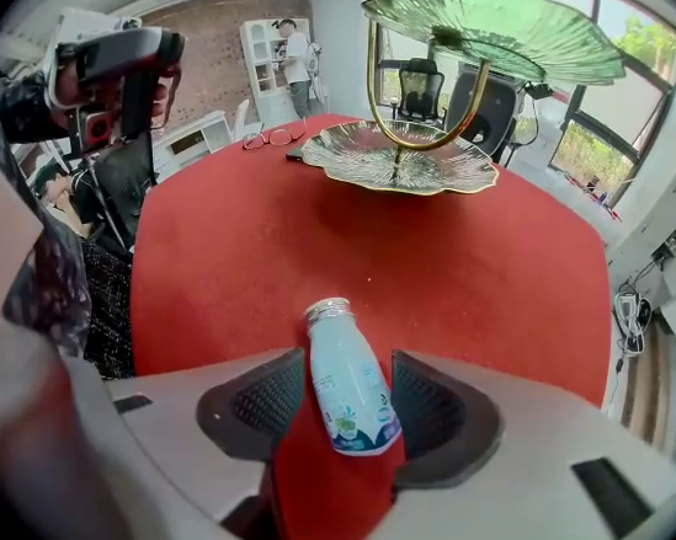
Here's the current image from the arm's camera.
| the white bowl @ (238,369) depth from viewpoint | white bowl not visible |
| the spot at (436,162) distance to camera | 0.221 m |
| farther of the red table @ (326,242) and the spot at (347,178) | the red table @ (326,242) |
